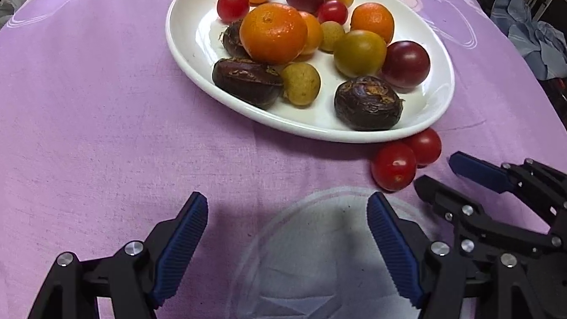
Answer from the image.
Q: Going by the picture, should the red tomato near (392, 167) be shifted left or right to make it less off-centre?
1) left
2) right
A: 1)
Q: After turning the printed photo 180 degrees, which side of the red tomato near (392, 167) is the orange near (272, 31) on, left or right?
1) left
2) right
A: 2)
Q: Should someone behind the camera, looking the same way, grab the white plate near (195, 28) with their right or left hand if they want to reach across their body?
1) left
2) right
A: 2)
